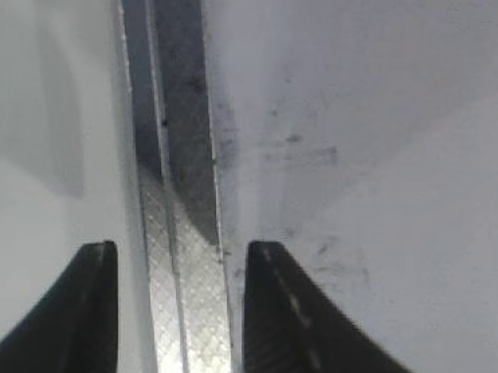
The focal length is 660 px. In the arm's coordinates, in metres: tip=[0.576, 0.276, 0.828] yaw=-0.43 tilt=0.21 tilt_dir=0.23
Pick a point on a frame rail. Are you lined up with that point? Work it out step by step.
Frame rail: at (169, 153)
Going straight down, the gripper lands at: (168, 265)
Gap right in the image ~ 0.000 m
Gap up in the image ~ 0.024 m
Image right, in the arm's axes = (cos(yaw), sin(yaw)) = (cos(-0.43), sin(-0.43)) = (0.909, -0.417)
Image up, in the arm's axes = (-sin(yaw), cos(yaw)) = (0.417, 0.909)
Move = gap right * image right + gap up * image up = 0.000 * (0.909, -0.417) + 0.024 * (0.417, 0.909) = (0.010, 0.022) m
Goal = tip + move = (0.576, 0.276) + (0.010, 0.022) = (0.586, 0.298) m
Length of the move = sqrt(0.010**2 + 0.022**2) = 0.024 m
Lined up (within 0.02 m)? 0.024 >= 0.02, so no
